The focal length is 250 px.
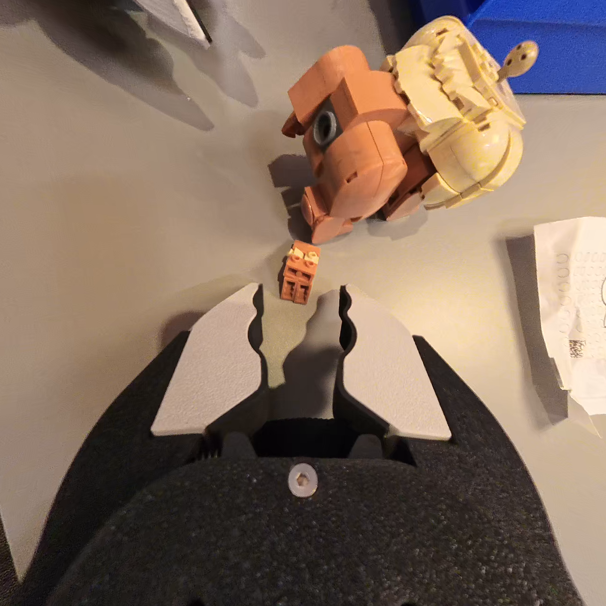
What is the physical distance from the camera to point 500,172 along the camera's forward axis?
107 mm

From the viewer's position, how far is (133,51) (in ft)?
0.52

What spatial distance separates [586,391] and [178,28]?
0.30 m

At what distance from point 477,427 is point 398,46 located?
10.56 inches

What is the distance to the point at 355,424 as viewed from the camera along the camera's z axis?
2.81 inches

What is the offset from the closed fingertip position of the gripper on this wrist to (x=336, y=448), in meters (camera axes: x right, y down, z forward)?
(0.019, 0.090, -0.002)

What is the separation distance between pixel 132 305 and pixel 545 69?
32.9 centimetres

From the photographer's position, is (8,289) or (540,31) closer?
(8,289)

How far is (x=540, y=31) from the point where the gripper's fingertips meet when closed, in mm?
218

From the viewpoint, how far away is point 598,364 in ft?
0.54

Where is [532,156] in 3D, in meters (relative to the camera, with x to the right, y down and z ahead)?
(0.185, -0.118, 0.205)

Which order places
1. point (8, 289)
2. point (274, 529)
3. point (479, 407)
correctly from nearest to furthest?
point (274, 529)
point (479, 407)
point (8, 289)

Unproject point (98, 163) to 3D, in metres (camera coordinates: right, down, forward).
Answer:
(-0.116, -0.079, 0.145)

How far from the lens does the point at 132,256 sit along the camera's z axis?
14.0 centimetres

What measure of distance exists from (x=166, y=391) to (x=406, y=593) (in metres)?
0.07

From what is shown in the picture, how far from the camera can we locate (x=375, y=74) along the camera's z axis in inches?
3.73

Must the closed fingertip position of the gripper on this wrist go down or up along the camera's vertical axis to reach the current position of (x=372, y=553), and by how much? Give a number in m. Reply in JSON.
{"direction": "down", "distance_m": 0.049}

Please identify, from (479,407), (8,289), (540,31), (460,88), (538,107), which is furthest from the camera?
(538,107)

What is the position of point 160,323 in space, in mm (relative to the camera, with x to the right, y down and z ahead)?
(-77, 11, 137)

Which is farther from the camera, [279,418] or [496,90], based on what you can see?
[279,418]

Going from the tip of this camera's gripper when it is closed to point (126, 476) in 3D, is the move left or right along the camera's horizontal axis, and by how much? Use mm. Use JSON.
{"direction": "left", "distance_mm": 36}

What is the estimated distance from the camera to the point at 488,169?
106mm

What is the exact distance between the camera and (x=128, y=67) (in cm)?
15.7

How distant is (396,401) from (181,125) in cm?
19.1

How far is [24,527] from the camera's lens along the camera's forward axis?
4.47 inches

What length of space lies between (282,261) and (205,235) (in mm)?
47

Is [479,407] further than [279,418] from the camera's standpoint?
No
